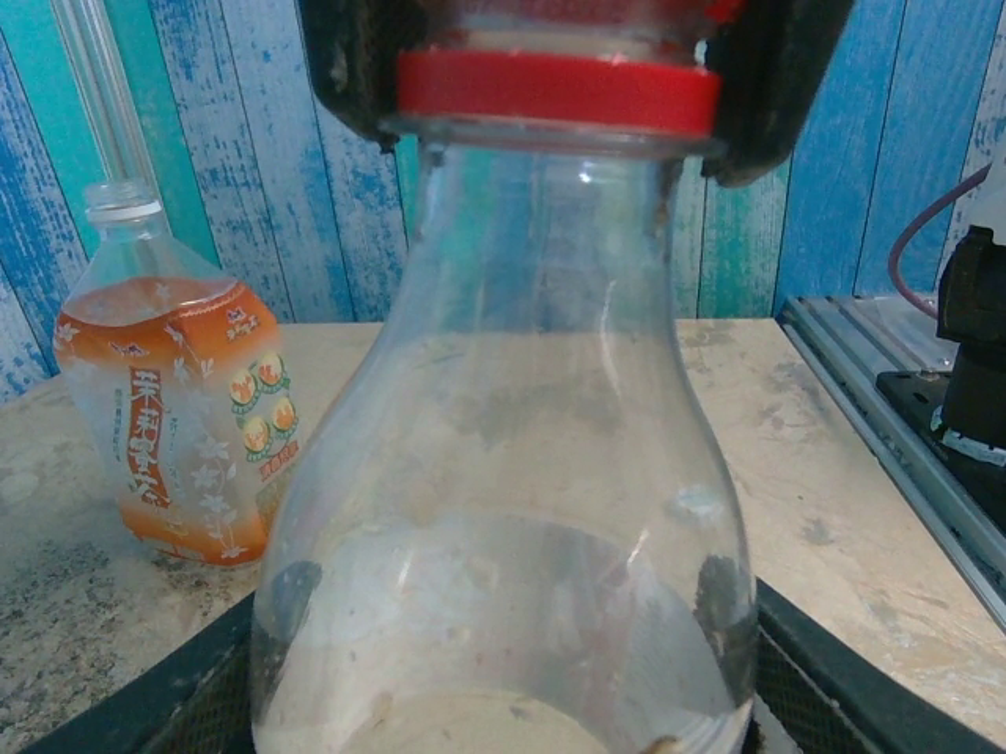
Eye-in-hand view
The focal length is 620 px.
### Where along the depth axis is the metal rail @ 896,424, counting from the camera?
16.6 inches.

### Where along the depth axis is the wider orange-labelled bottle @ 173,409, counting from the camera?
11.4 inches.

### With the gripper opened to 2 inches, will the wider orange-labelled bottle @ 173,409 fit between the fingers? (yes/no)
No.

### How long is the wider orange-labelled bottle @ 173,409 in reality?
7.7 inches.

